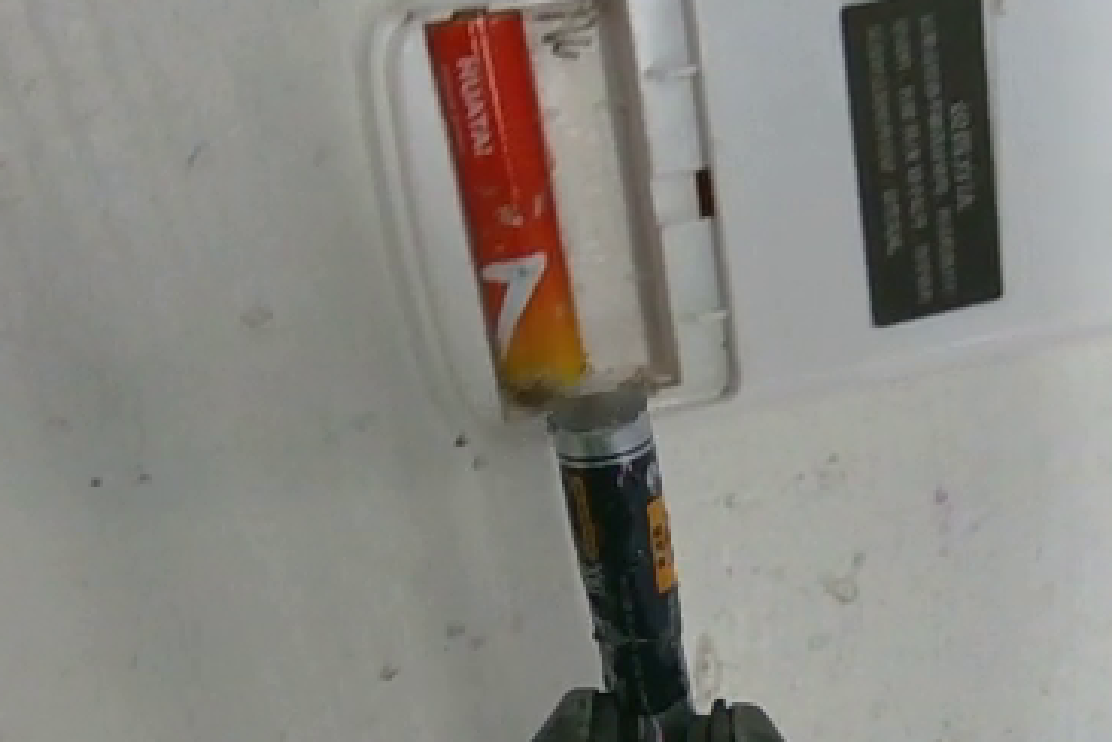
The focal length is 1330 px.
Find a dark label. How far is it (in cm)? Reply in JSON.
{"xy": [925, 190], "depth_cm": 15.4}
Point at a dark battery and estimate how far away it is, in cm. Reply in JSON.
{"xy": [603, 421], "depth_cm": 12.7}
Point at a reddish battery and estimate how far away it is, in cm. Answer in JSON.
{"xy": [475, 41], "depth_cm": 14.0}
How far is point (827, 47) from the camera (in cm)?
14.5
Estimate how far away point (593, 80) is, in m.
0.145
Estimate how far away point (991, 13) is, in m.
0.148
